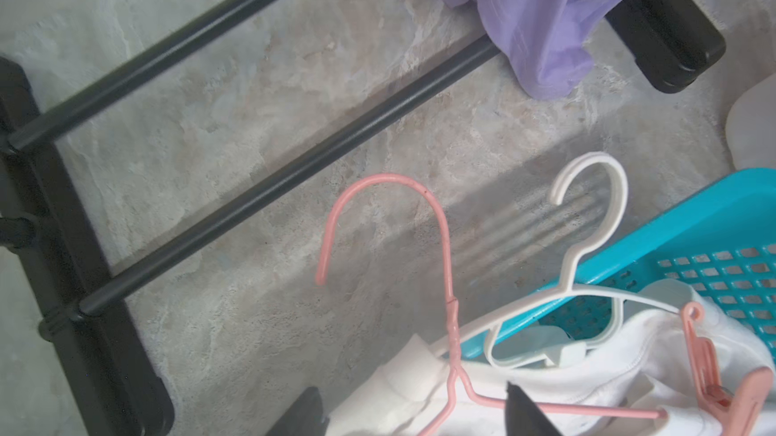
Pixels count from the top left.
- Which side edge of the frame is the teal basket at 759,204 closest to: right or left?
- Right.
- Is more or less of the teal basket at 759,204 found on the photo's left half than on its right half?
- Less.
